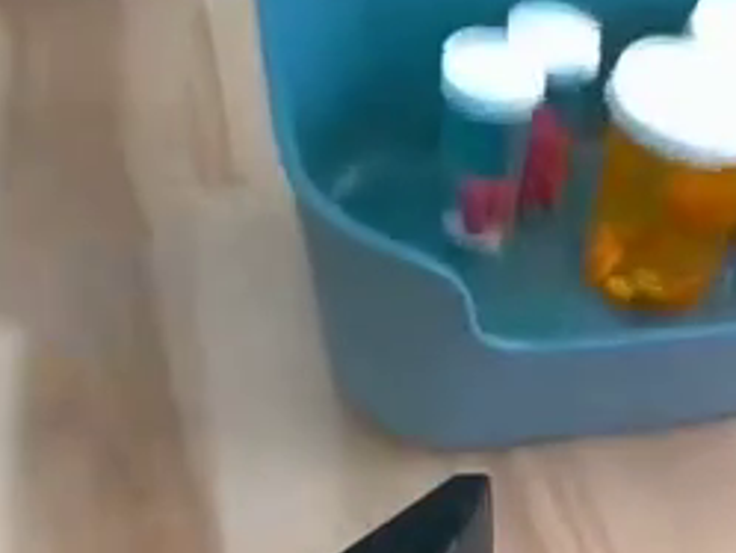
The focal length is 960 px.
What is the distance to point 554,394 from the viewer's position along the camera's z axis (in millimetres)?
220

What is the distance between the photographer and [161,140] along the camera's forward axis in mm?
338

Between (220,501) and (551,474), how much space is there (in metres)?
0.08

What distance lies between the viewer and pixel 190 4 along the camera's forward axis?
402 millimetres

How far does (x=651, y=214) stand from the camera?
26.3 centimetres

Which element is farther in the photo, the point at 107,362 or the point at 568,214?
the point at 568,214

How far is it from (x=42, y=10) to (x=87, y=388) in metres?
0.19

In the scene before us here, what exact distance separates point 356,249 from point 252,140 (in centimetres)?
15.7

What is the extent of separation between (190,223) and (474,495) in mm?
223

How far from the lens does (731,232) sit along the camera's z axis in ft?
0.91

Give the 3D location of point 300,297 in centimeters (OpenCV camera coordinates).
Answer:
(-1.8, 0.6, 28.5)

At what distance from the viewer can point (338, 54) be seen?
29.5 centimetres

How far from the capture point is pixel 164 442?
0.25 meters

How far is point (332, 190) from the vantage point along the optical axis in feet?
1.03

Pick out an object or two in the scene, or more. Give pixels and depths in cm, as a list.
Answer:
- dark teal bin (654, 380): 22.2 cm

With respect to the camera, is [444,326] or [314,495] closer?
[444,326]

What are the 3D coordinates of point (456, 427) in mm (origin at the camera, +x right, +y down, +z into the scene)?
(22, 37, 233)

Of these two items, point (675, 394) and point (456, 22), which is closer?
point (675, 394)
